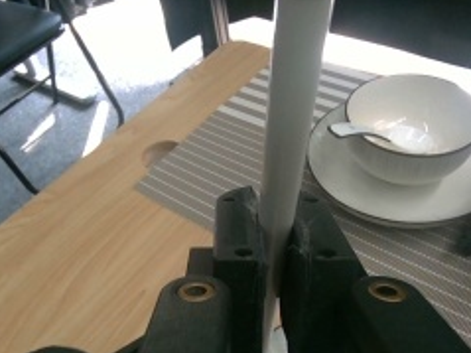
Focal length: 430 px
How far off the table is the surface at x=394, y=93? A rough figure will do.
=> 6 centimetres
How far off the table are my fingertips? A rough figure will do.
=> 23 centimetres
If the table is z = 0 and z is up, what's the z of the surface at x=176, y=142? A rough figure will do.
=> 0 centimetres
